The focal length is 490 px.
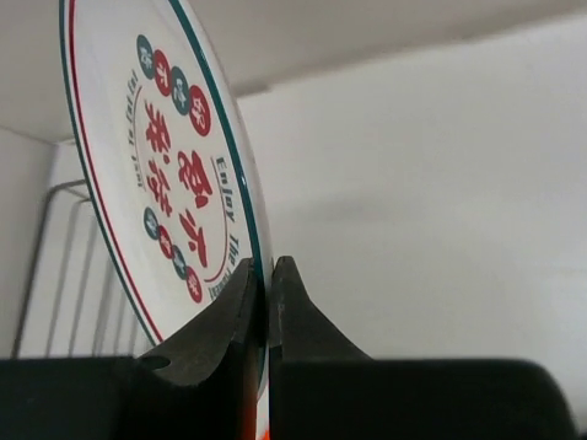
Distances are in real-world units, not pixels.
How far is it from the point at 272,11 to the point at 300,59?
8.2 centimetres

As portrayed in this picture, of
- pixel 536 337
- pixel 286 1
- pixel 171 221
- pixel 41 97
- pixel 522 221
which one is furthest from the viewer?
pixel 41 97

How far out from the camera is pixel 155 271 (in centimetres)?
24.5

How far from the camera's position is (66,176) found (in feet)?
2.700

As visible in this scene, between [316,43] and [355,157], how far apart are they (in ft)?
0.384

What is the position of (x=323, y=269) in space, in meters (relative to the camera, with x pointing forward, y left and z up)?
(0.466, -0.029, -0.047)

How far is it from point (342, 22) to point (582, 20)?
193 millimetres

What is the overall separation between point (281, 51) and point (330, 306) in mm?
257

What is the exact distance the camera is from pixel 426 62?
0.457 metres

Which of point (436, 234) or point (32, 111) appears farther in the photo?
point (32, 111)

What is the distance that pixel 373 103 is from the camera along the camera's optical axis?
48.2 cm

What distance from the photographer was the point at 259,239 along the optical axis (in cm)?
13.6

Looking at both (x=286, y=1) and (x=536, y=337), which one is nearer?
(x=536, y=337)

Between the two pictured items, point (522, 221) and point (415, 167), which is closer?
point (522, 221)

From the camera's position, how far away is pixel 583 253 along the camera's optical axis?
1.124ft

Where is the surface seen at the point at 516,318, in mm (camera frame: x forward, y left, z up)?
(358, -163, -72)

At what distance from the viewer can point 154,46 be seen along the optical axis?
0.175 metres

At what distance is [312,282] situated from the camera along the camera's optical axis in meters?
0.470

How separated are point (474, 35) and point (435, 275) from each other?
21.2 centimetres

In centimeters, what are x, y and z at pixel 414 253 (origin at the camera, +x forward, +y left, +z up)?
(41.6, -10.3, -2.9)

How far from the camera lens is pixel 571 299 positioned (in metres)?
0.340

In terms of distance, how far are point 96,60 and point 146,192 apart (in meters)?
0.063

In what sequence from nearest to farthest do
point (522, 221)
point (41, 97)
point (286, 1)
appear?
point (522, 221), point (286, 1), point (41, 97)
